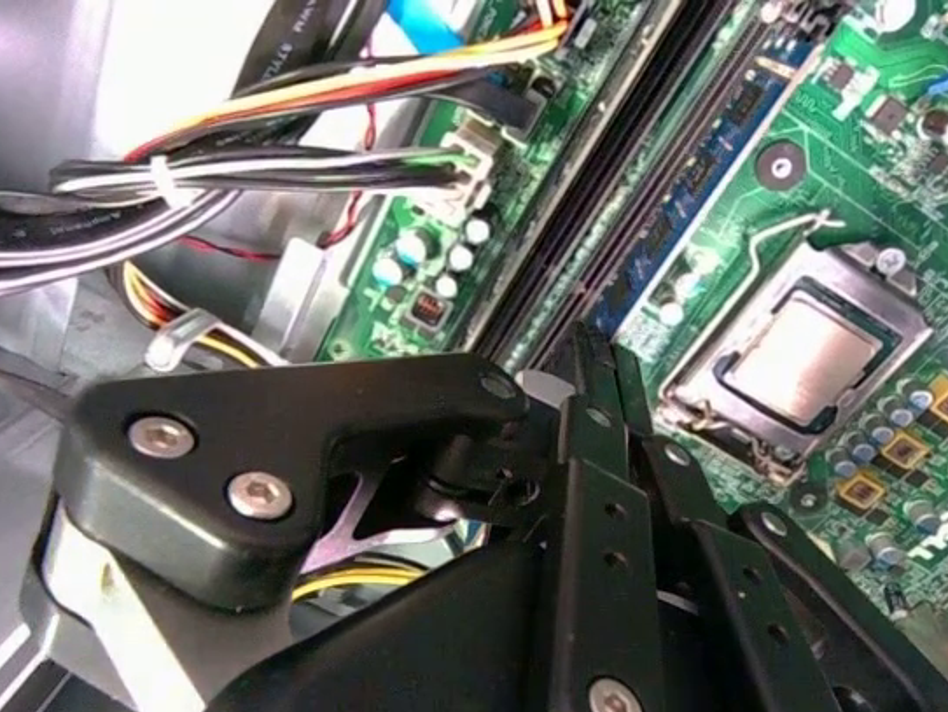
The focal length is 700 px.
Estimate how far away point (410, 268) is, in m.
0.191
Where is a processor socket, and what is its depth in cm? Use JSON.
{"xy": [798, 350], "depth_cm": 19.0}
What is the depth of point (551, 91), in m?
0.153
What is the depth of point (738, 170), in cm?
17.1
